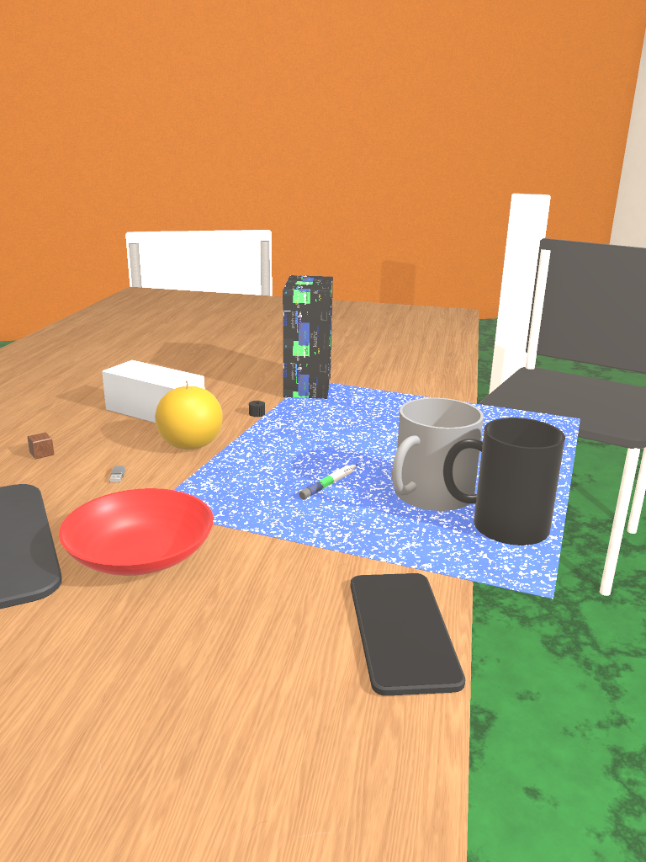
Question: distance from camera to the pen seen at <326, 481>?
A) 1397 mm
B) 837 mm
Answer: B) 837 mm

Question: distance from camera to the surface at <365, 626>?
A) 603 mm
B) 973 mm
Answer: A) 603 mm

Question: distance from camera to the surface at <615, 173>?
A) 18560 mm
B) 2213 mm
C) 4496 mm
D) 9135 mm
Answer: C) 4496 mm

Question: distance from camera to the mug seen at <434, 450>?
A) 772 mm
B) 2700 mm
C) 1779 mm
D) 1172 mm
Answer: A) 772 mm

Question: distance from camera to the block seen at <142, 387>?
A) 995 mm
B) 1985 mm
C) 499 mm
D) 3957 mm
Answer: A) 995 mm

